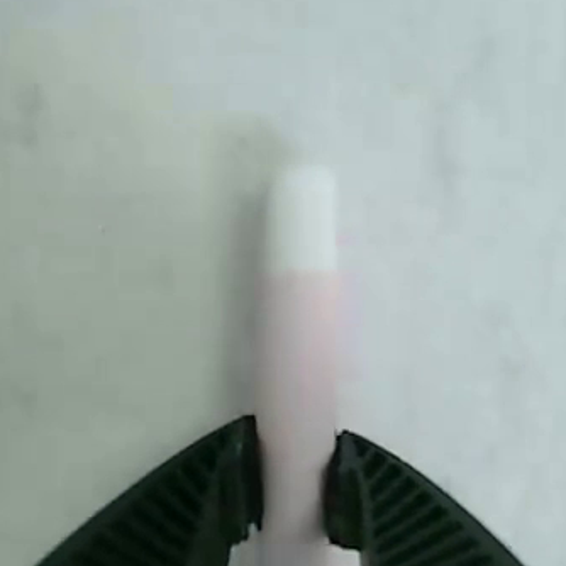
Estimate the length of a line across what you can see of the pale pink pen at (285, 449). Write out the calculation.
Actual span ≈ 1.2 cm
Edge pixels: (261, 449), (330, 450)
Apparent span = √((330 - 261)² + (450 - 449)²) = 69 px
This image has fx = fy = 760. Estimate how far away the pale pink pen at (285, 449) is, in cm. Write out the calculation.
Depth = focal length · actual span / apparent span = 760 · 1.2 / 69 = 13.2 cm
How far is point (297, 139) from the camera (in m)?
0.140
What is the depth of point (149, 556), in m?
0.096
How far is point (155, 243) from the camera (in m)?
0.144
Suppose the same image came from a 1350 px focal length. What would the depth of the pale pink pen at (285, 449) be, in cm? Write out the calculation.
Depth = focal length · actual span / apparent span = 1350 · 1.2 / 69 = 23.5 cm
